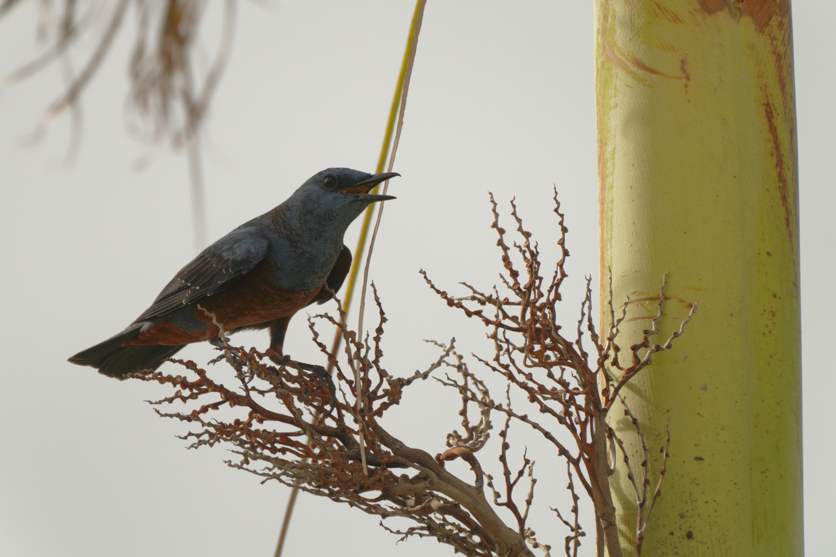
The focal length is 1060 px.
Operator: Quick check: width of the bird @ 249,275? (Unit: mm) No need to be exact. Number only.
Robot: 71
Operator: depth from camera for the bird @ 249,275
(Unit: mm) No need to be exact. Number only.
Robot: 574
